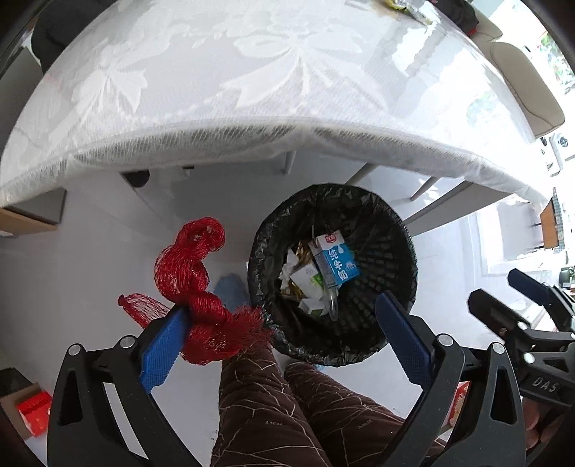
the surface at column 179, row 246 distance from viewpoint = 9.7 cm
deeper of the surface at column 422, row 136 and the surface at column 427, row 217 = the surface at column 427, row 217
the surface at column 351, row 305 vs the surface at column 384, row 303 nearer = the surface at column 384, row 303
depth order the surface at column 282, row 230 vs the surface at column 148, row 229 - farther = the surface at column 148, row 229
